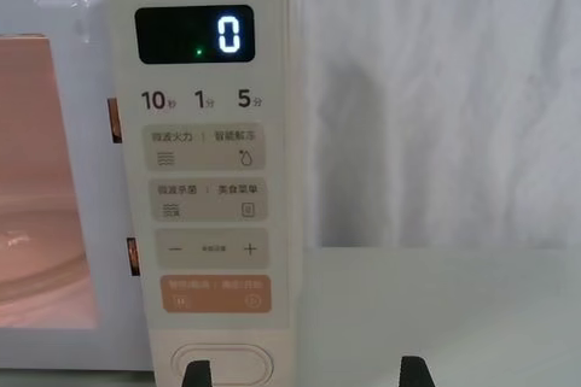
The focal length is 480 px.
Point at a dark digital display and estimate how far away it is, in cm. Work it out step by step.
Location: (207, 34)
Edges: (137, 36), (254, 33)
Apparent span = √((254 − 137)² + (36 − 33)²) = 117 px
Real span ≈ 5.2 cm
Distance = focal length × real span ÷ apparent span = 480 × 5.2 ÷ 117 = 21.3 cm
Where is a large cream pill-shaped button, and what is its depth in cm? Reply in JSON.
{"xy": [237, 363], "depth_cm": 27.1}
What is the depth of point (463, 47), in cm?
52.5
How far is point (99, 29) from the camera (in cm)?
21.1
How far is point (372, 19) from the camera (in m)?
0.522
